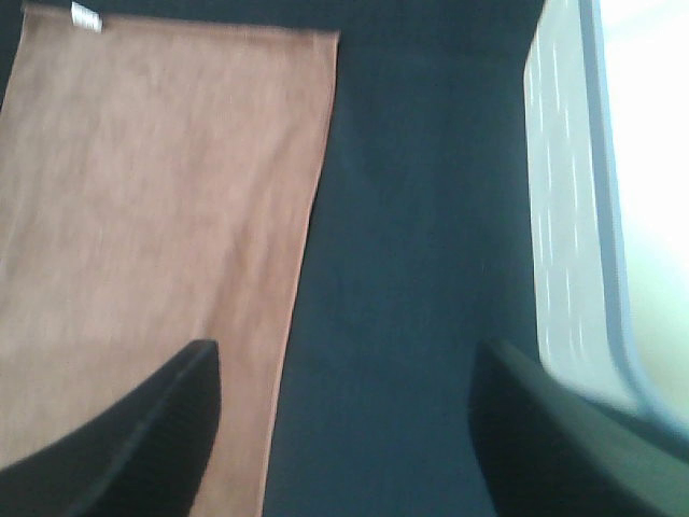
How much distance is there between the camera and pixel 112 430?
0.080 metres

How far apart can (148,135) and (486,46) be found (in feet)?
1.080

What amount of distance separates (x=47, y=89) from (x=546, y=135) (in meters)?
0.468

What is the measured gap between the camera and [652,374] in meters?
0.427

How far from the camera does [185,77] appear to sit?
1.728 ft

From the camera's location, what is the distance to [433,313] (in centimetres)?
45.8

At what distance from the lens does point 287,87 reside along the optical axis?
514 millimetres

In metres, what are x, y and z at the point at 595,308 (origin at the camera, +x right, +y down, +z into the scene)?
(0.139, 0.038, 0.300)

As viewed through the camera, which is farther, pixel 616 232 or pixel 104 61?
pixel 104 61

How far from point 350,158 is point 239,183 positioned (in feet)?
0.344

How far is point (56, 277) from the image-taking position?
494mm

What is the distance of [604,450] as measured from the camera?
3.05 inches

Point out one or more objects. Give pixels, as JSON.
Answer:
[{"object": "box", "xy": [571, 215]}]

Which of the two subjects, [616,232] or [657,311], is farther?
[657,311]

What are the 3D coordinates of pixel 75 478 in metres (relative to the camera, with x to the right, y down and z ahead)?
(-0.034, 0.030, 0.068)

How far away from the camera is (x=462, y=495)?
0.428 meters

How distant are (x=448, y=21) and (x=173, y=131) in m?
0.281
